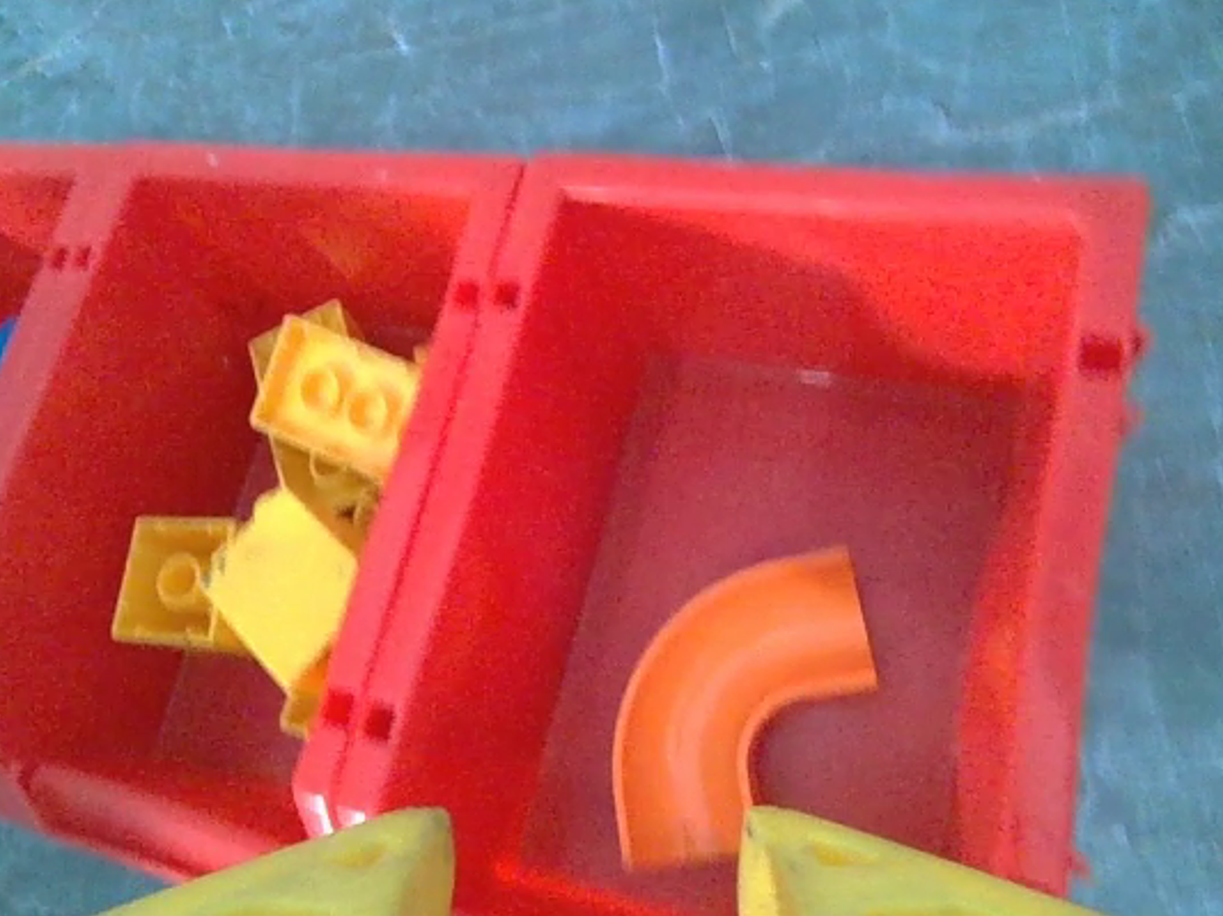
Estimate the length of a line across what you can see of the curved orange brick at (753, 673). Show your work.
Actual size: about 8.5 cm
Edge pixels: (619, 833), (850, 560)
Apparent size = sqrt((850 - 619)^2 + (833 - 560)^2) = 358 px
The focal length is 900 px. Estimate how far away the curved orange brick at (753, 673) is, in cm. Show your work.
Distance = focal length * actual size / apparent size = 900 * 8.5 / 358 = 21.4 cm
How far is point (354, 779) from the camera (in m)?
0.163
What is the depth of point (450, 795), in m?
0.187
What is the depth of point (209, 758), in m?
0.262
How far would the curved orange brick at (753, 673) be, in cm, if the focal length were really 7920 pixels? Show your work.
Distance = focal length * actual size / apparent size = 7920 * 8.5 / 358 = 188.0 cm
